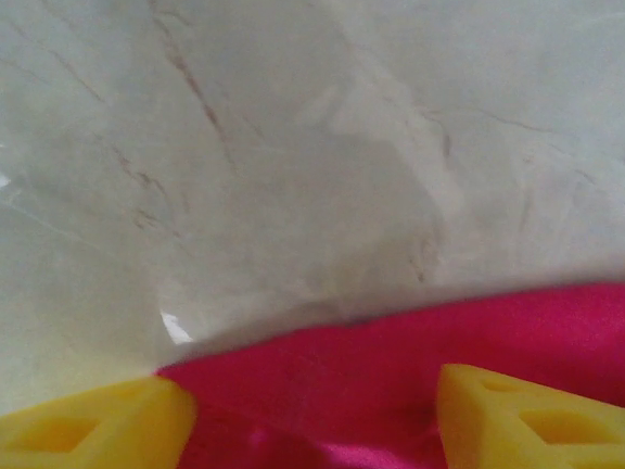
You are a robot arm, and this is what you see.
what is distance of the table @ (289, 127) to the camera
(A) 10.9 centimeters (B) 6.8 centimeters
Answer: (B)
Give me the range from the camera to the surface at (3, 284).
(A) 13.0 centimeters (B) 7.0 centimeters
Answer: (B)
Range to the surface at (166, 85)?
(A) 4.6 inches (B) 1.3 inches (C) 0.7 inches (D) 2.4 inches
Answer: (D)
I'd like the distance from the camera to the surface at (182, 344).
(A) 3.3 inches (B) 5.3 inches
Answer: (A)
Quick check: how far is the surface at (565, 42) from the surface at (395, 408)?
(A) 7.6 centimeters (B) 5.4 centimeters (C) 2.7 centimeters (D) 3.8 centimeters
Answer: (A)
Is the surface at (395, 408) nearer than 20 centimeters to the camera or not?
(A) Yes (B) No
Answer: (A)
